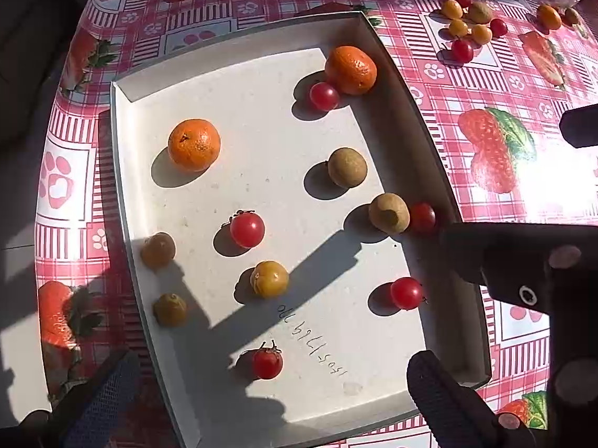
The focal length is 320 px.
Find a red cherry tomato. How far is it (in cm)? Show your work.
Pixel: (246, 225)
Edges: (247, 211), (247, 248)
Size in the image = 248 - 211 = 37 px
Actual size ≈ 2.3 cm
Depth = focal length × actual size / size in the image = 320 × 2.3 / 37 = 19.9 cm
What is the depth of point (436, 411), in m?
0.080
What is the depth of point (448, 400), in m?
0.074
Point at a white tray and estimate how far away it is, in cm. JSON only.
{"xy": [240, 81], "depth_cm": 23.3}
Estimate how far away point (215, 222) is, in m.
0.223
